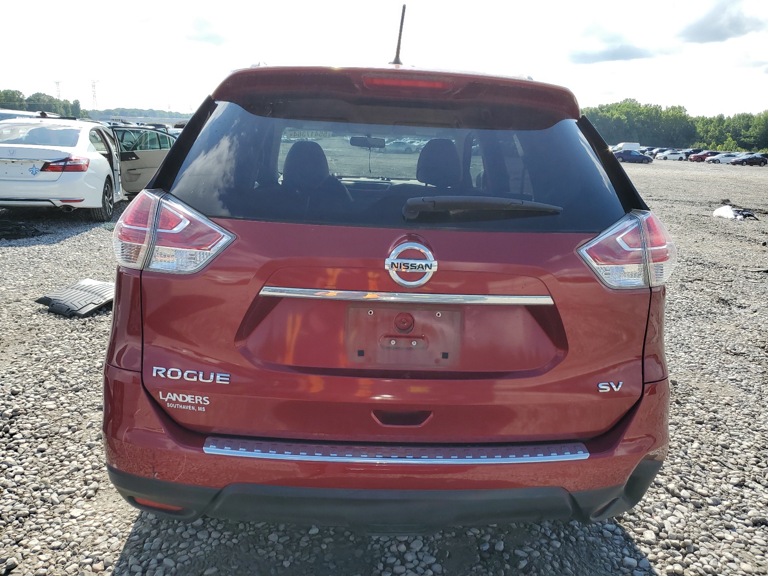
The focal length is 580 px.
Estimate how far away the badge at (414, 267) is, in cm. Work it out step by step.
Edge pixels: (384, 264), (437, 264)
Real size ≈ 13.1 cm
Apparent size = 437 - 384 = 53 px
Distance = focal length * real size / apparent size = 580 * 13.1 / 53 = 143.4 cm
